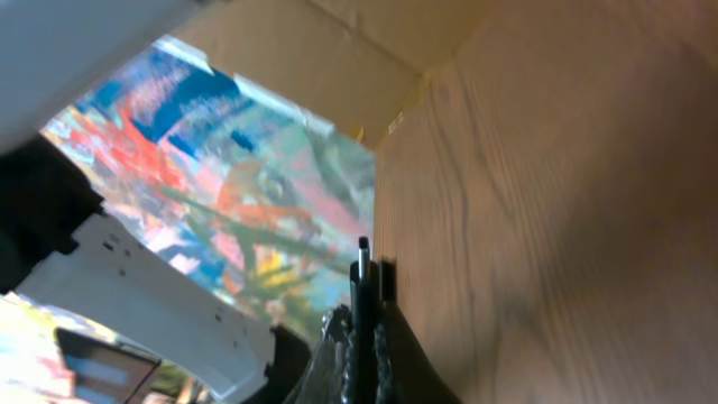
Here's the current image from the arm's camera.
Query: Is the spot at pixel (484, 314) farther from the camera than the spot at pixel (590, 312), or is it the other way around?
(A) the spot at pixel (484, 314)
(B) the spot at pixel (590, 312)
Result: (A)
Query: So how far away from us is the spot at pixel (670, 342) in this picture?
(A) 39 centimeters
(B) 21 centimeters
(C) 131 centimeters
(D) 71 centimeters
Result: (B)
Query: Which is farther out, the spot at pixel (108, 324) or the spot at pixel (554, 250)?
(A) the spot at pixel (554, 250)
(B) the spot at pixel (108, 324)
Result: (A)
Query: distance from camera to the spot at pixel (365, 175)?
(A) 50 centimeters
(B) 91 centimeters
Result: (B)
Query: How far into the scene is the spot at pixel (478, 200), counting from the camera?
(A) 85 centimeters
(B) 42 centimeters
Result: (B)
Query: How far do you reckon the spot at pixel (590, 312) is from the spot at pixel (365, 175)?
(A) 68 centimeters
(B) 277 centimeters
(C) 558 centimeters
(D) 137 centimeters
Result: (A)
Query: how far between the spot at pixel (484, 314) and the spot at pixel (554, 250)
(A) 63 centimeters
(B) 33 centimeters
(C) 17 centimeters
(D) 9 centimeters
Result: (D)
